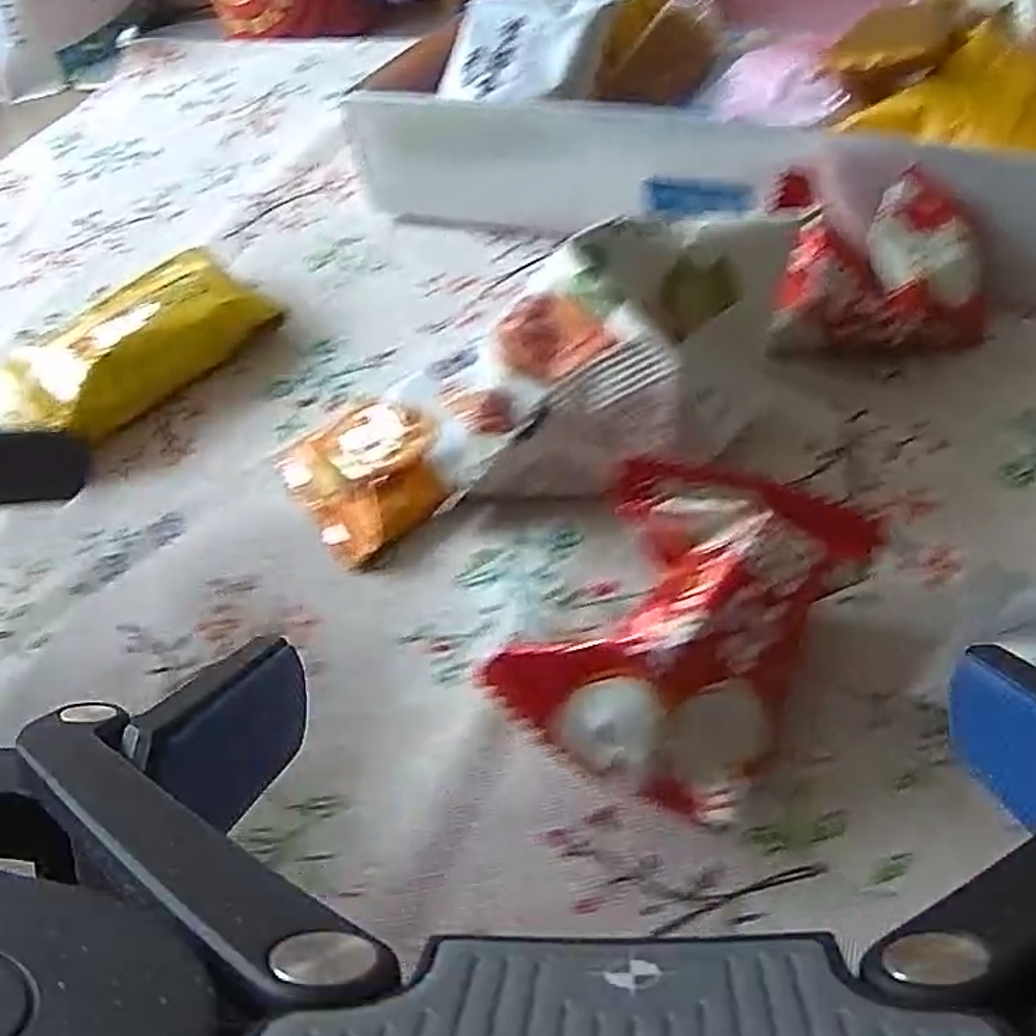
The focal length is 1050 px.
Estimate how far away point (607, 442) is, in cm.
21.1
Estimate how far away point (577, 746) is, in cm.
16.9
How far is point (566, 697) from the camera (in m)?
0.17
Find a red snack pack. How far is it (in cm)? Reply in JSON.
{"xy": [667, 700], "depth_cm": 16.6}
